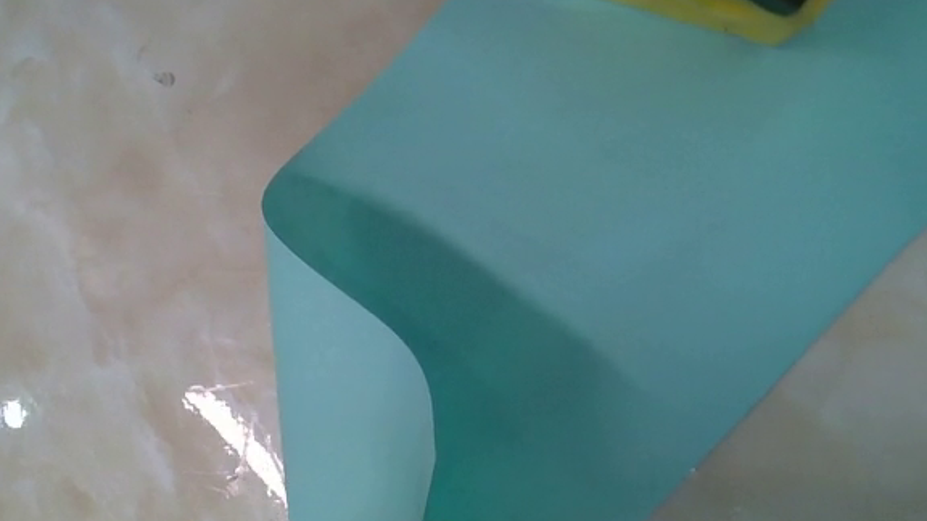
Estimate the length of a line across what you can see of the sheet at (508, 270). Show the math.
Physical span: about 11.9 cm
Opposite edges: (270, 288), (909, 240)
Span in pixels = sqrt((909 - 270)^2 + (288 - 240)^2) = 641 px
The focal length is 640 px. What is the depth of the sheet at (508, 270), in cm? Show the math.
Depth = focal length * physical span / span in pixels = 640 * 11.9 / 641 = 11.9 cm
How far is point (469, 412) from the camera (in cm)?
12.3
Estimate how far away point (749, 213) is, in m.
0.11
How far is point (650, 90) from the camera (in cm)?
11.9
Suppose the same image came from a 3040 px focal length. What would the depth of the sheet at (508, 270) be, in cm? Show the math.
Depth = focal length * physical span / span in pixels = 3040 * 11.9 / 641 = 56.4 cm
